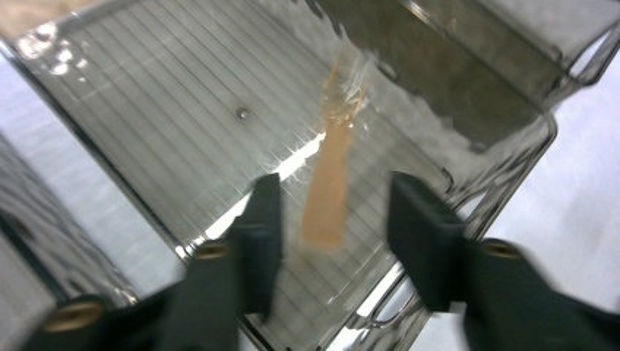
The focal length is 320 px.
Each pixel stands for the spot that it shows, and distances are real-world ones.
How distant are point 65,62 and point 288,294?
0.636 feet

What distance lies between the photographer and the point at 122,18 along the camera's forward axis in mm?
213

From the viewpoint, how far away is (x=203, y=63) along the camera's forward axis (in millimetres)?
211

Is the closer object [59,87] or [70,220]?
[70,220]

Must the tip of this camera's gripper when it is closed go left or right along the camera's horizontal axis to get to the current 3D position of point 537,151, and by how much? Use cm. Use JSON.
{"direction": "right", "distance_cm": 8.8}

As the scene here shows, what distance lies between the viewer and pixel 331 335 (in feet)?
0.532

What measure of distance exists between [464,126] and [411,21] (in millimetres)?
65

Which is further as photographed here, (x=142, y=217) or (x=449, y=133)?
(x=449, y=133)

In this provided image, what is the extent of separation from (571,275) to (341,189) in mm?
157

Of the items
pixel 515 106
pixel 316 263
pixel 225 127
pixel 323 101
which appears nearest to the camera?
pixel 515 106

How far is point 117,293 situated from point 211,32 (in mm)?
174

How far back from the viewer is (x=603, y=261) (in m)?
0.208

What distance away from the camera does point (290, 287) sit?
168 millimetres

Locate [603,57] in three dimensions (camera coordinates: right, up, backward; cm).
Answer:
(15.9, 6.4, -17.1)

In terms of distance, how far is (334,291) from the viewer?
17.1cm

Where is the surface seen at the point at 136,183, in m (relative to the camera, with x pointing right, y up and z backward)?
(-0.095, -0.004, -0.173)

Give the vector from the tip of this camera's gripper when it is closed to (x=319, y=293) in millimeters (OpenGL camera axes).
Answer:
(-4, -55, -56)

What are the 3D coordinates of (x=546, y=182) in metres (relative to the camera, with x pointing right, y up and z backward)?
(0.169, -0.004, -0.225)

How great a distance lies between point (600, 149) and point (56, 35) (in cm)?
39.6

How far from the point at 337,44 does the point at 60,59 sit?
0.173 m

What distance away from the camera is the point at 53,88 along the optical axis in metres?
0.186

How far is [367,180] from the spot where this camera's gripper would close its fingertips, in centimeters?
9.0

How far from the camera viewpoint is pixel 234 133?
195 millimetres

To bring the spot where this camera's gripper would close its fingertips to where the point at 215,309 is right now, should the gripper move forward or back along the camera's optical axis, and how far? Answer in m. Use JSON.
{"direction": "back", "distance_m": 0.060}

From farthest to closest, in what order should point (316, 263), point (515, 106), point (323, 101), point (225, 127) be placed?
point (323, 101)
point (225, 127)
point (316, 263)
point (515, 106)

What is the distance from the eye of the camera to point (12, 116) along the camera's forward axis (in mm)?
177

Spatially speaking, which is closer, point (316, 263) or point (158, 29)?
point (316, 263)
